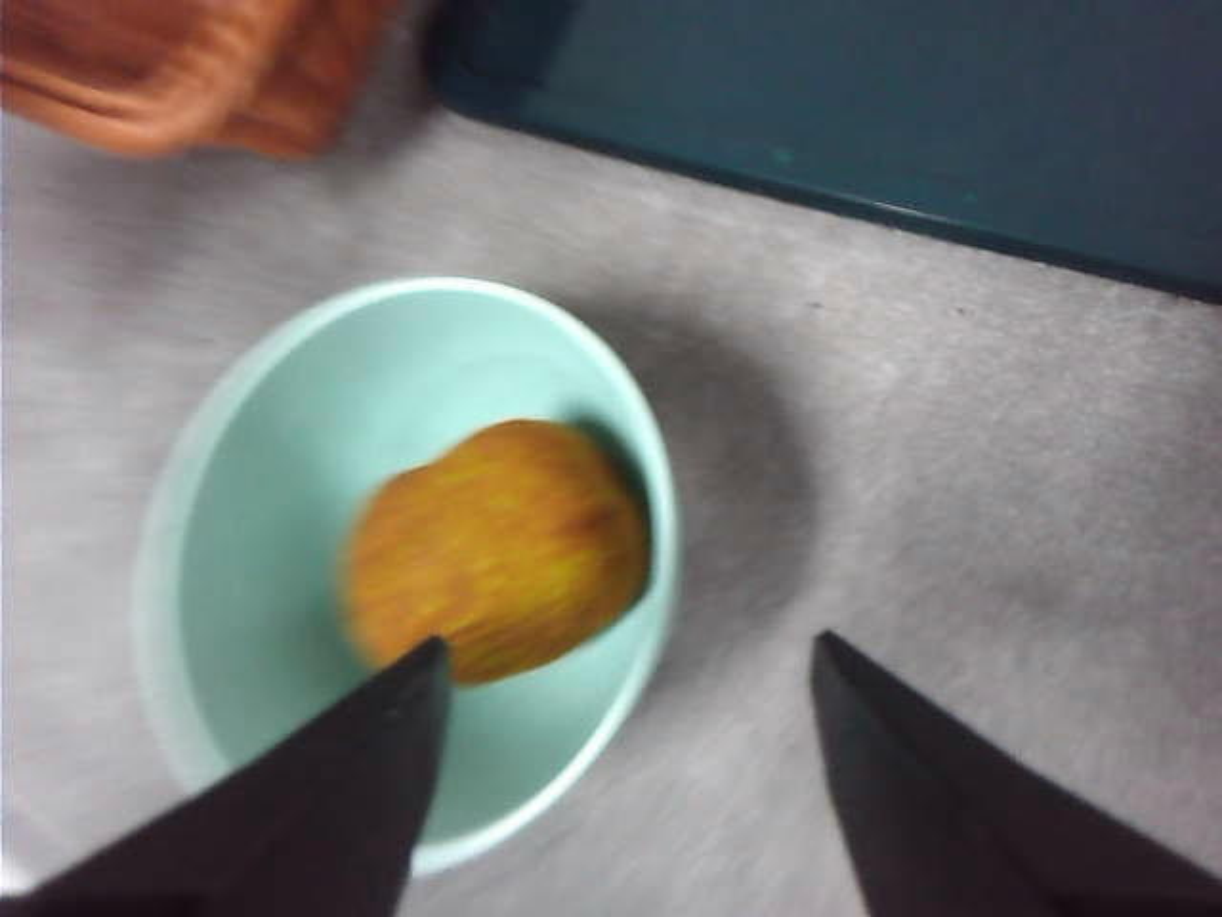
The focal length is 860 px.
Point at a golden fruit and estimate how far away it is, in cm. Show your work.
Position in the image: (501, 551)
Edge pixels: (352, 636), (626, 483)
Apparent span = √((626 − 352)² + (636 − 483)²) = 314 px
True span ≈ 7.0 cm
Depth = focal length × true span / apparent span = 860 × 7.0 / 314 = 19.2 cm
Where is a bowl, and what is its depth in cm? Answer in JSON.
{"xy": [251, 518], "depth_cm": 20.6}
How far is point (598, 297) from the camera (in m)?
0.239
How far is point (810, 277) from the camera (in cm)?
22.1
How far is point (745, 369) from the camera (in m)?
0.221
